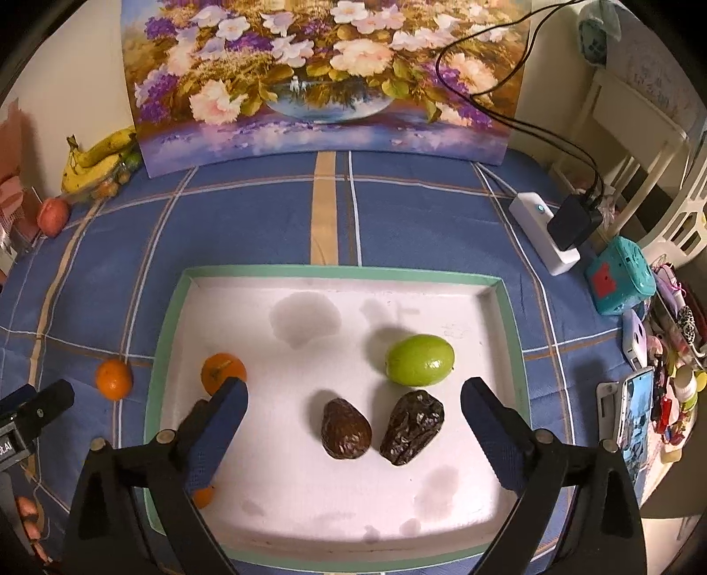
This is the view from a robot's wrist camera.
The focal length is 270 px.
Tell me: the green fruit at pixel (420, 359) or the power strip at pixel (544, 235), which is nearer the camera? the green fruit
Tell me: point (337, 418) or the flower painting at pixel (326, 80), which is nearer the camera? point (337, 418)
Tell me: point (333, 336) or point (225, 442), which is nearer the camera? point (225, 442)
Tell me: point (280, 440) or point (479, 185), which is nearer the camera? point (280, 440)
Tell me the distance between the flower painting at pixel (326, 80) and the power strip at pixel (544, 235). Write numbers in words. thirteen inches
